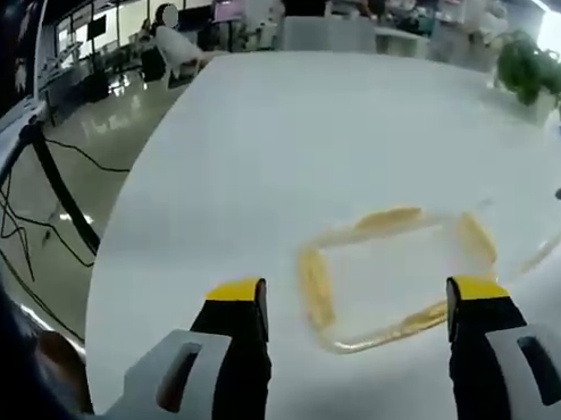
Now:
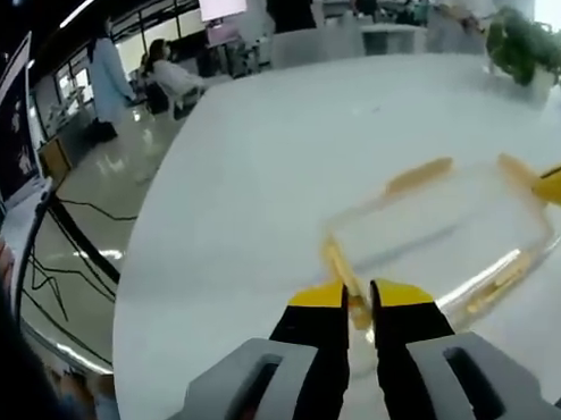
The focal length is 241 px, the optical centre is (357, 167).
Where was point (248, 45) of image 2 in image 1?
[250, 28]
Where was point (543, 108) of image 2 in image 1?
[541, 129]
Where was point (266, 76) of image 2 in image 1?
[272, 55]
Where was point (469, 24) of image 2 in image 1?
[475, 40]
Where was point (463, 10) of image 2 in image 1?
[473, 27]
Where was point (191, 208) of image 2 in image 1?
[196, 163]
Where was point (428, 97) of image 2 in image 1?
[439, 98]
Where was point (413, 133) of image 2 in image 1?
[429, 126]
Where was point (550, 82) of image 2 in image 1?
[550, 105]
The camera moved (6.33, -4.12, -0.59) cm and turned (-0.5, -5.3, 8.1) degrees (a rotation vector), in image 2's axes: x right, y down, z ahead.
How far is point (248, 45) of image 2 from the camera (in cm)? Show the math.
Same point in image 1: (250, 28)
Lens distortion: too large to triangulate
Depth by eye ≈ 385.9 cm
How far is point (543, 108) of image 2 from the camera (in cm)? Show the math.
Same point in image 1: (541, 129)
Lens distortion: too large to triangulate
Depth by eye ≈ 57.4 cm
